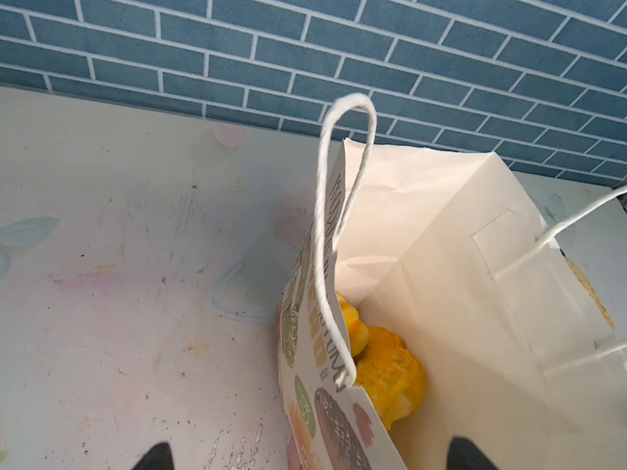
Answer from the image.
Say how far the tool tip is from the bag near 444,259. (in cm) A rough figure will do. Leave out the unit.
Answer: 23
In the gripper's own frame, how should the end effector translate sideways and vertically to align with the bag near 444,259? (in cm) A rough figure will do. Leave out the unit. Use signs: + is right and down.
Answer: [11, 6]
